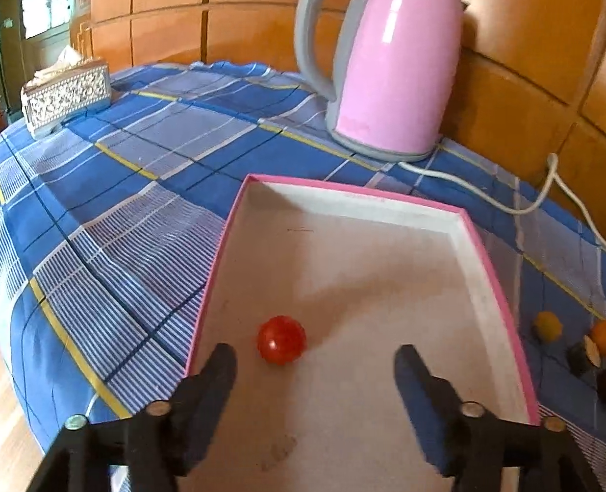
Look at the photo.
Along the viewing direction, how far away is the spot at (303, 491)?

10.6 cm.

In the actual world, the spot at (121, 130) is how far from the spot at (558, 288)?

56.8 cm.

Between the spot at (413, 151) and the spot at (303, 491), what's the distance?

33.3 cm.

